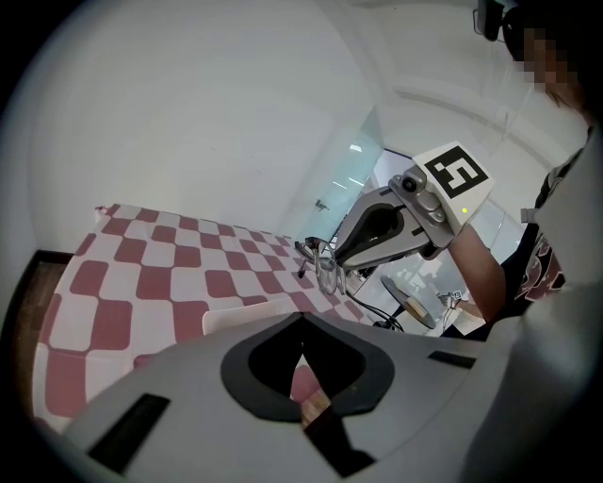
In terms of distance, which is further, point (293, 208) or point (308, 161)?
point (293, 208)

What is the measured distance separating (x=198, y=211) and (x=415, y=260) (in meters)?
2.576

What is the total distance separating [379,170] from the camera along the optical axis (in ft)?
8.003

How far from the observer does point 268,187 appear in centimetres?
120.4

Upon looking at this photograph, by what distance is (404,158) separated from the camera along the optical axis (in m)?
1.742

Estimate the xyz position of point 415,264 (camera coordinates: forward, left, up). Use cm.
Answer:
(170.1, -162.5, -31.9)

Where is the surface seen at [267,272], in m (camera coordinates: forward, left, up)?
(0.430, 0.108, -0.093)

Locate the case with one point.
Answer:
(241, 320)

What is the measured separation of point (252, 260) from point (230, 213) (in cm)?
87.0

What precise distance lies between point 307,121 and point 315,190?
70.2 centimetres

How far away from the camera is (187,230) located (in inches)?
14.72

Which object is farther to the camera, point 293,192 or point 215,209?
point 293,192

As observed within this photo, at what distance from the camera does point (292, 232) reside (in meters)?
1.685

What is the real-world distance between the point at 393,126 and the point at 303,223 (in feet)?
7.165

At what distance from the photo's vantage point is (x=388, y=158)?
79.03 inches

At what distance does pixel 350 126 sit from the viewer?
4.141 ft

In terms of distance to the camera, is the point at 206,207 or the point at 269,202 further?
the point at 269,202

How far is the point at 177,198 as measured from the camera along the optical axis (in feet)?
2.558
